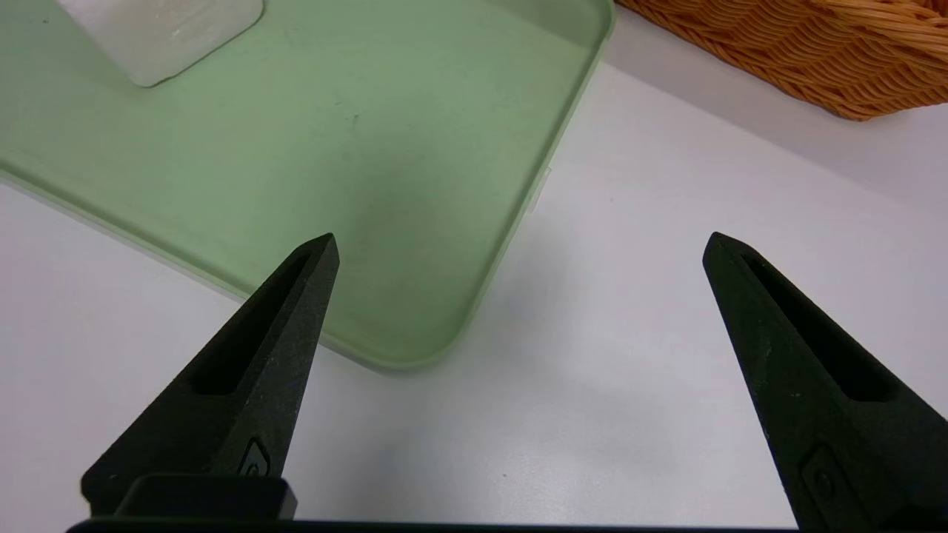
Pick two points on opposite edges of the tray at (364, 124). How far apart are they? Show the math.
Physical span ≈ 26.4 cm
Edges: (20, 184), (538, 184)
Apparent span = 538 - 20 = 518 px
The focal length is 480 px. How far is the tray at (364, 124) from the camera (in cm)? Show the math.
Depth = focal length · physical span / apparent span = 480 · 26.4 / 518 = 24.5 cm
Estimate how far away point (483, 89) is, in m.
0.280
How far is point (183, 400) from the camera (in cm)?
7.1
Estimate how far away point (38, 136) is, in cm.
25.0
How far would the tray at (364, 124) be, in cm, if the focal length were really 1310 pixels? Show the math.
Depth = focal length · physical span / apparent span = 1310 · 26.4 / 518 = 66.8 cm
